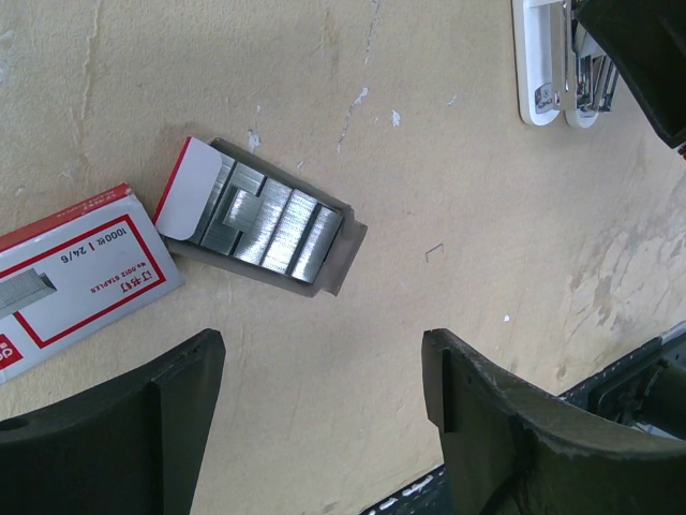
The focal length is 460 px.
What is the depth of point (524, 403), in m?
0.09
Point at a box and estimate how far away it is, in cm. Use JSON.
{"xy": [2, 305], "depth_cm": 13.5}
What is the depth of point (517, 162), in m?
0.27
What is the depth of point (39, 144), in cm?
14.2
